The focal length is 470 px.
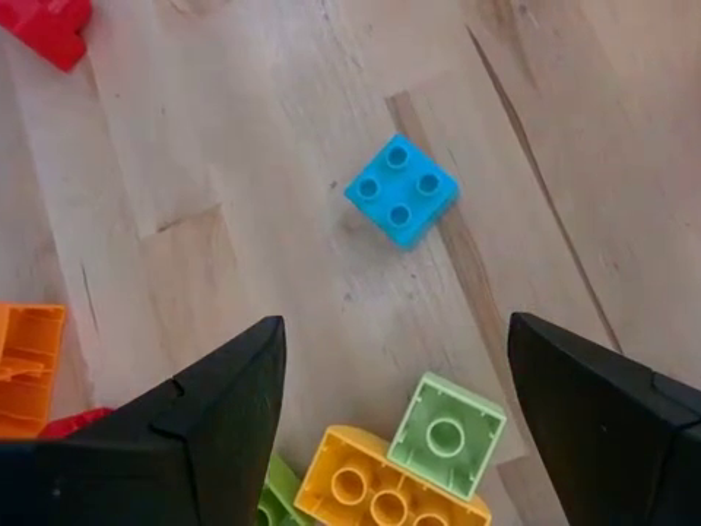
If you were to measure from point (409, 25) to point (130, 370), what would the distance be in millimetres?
202

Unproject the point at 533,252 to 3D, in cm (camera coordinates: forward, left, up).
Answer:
(18.5, -7.2, 0.4)

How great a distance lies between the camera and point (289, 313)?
0.208 meters

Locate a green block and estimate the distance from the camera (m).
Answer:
(447, 430), 0.168 m

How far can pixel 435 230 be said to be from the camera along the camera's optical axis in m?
0.195

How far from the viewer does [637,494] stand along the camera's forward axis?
0.210 feet

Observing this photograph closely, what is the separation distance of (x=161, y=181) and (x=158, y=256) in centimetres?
3.6

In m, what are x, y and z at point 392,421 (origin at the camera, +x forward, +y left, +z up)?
(0.193, -0.017, -0.064)

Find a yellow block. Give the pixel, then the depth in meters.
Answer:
(371,490), 0.173 meters

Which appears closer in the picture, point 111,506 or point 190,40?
point 111,506

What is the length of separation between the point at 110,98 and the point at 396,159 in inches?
6.22

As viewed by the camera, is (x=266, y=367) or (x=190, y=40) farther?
(x=190, y=40)

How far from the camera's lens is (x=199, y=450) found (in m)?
0.063

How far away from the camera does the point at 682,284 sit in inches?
6.74

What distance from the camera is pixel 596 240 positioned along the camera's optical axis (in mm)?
180

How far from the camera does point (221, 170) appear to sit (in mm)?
223

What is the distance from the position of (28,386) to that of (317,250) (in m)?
0.150

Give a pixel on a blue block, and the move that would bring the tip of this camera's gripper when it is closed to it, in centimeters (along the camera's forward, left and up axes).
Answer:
(402,189), offset (7.2, -0.6, 4.6)

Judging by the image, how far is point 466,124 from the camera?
19.7 cm

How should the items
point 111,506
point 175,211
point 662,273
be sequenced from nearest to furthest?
point 111,506 < point 662,273 < point 175,211
